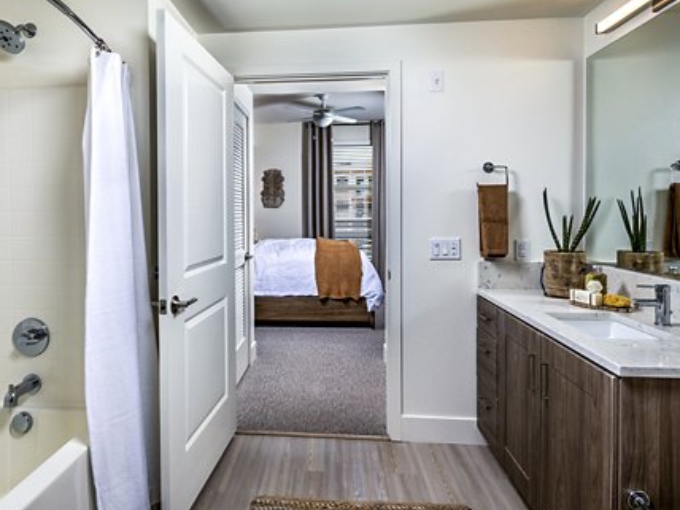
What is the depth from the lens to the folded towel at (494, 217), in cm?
211.1
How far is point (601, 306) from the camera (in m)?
1.731
